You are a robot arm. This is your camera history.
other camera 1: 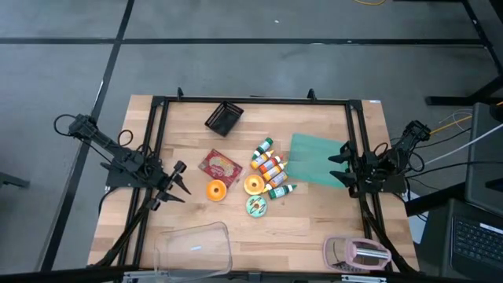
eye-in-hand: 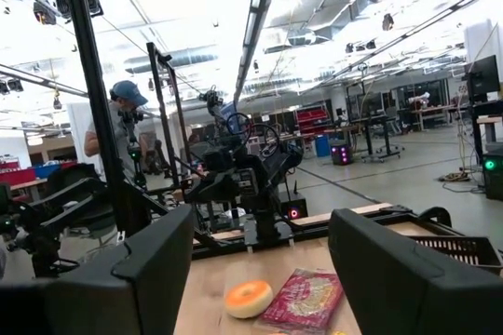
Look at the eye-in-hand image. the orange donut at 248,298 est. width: 8.5cm
